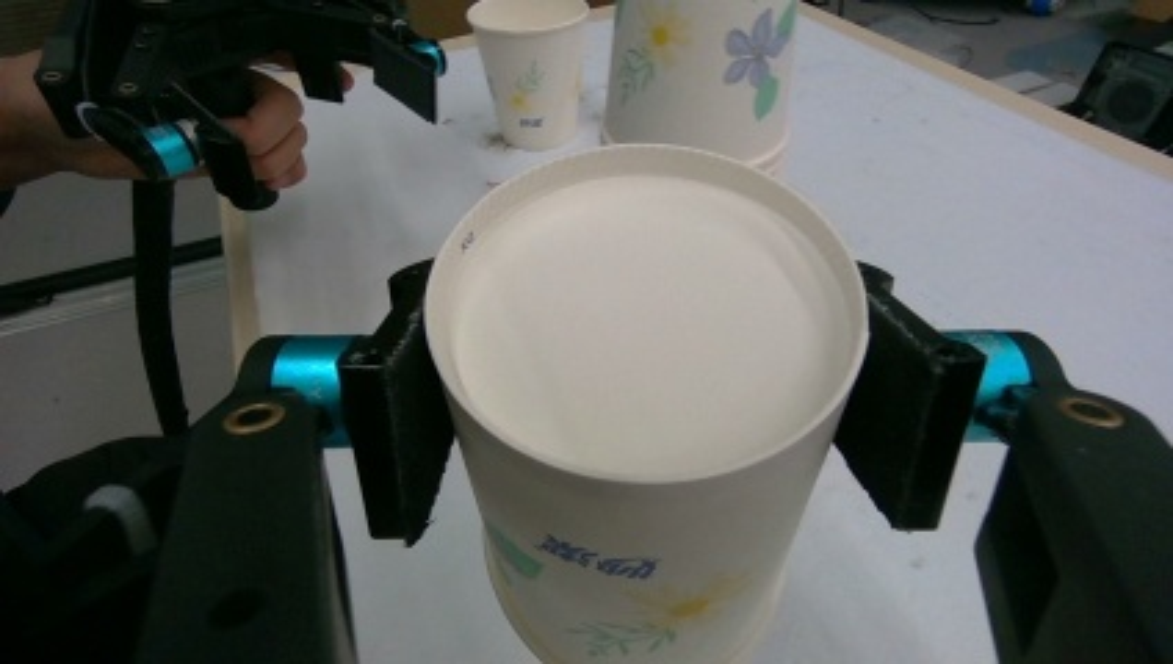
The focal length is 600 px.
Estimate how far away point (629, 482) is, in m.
0.069
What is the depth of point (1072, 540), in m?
0.058
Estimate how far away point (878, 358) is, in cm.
8.8
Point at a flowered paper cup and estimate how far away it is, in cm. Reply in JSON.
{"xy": [701, 51], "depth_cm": 18.2}
